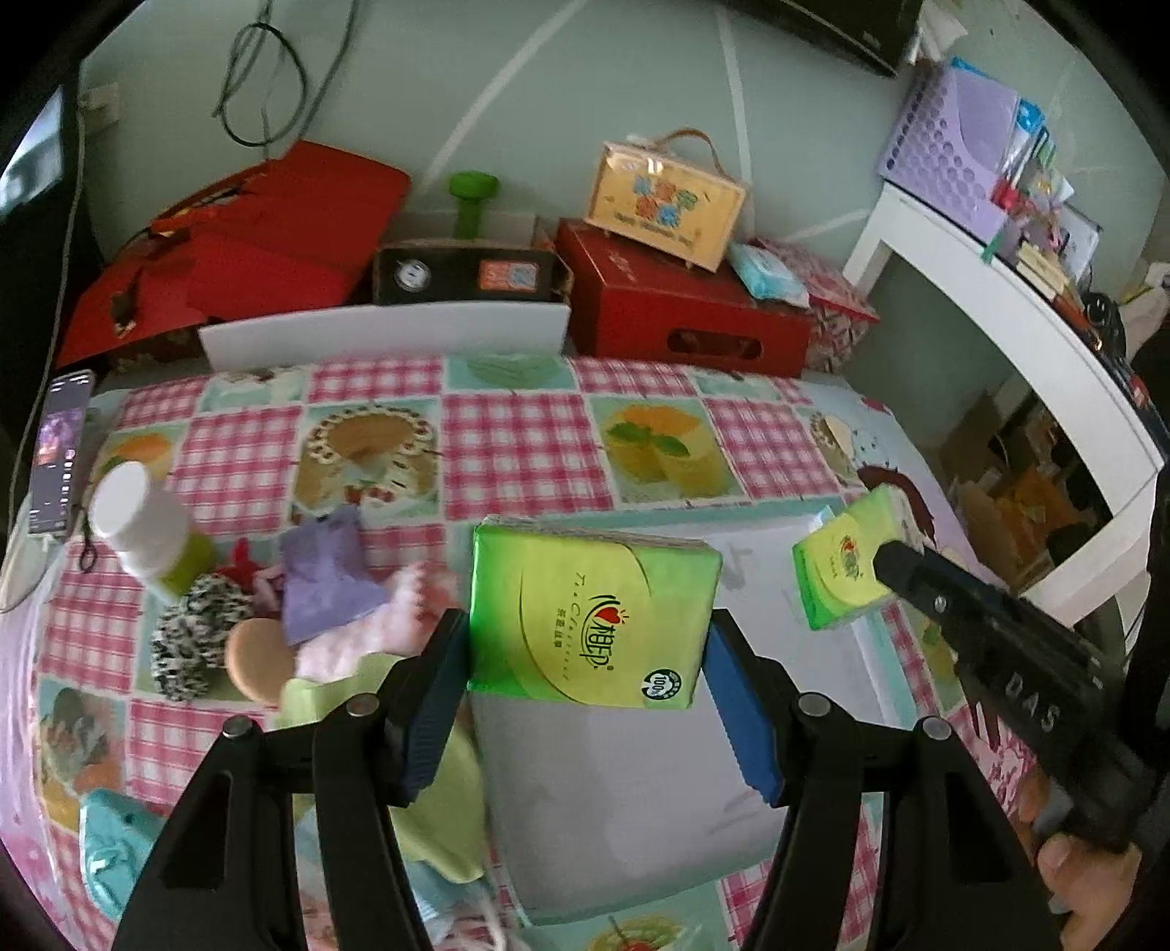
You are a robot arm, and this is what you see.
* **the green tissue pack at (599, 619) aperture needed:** 2 inches
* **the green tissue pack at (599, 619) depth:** 4 inches
